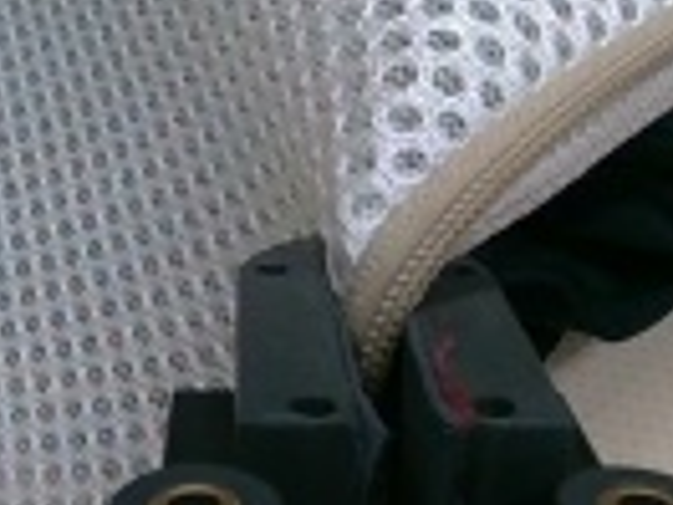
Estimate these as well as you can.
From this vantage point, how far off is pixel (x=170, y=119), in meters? 0.159 meters
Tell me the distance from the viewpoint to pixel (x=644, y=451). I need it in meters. 0.232 meters
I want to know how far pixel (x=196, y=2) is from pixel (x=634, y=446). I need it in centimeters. 13.3 centimeters
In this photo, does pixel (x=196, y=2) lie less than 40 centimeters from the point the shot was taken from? Yes
